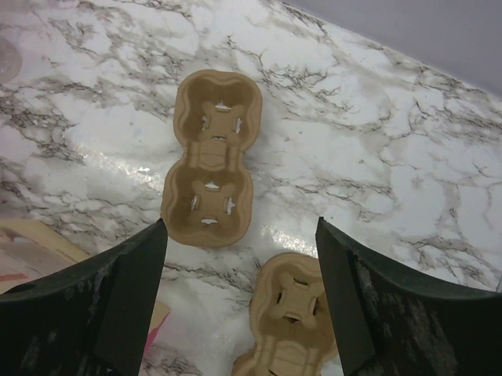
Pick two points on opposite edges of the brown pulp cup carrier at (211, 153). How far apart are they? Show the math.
True size ≈ 21.1 cm
Edge pixels: (203, 245), (219, 72)
Size in pixels = √((219 − 203)² + (245 − 72)²) = 174 px
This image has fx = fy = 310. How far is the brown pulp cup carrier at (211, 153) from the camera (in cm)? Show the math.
Depth = focal length × true size ÷ size in pixels = 310 × 21.1 ÷ 174 = 37.6 cm
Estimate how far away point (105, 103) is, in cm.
41.8
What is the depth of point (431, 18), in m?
0.364
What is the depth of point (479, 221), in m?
0.400
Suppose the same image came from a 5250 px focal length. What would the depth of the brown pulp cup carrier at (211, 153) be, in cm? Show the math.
Depth = focal length × true size ÷ size in pixels = 5250 × 21.1 ÷ 174 = 636.6 cm
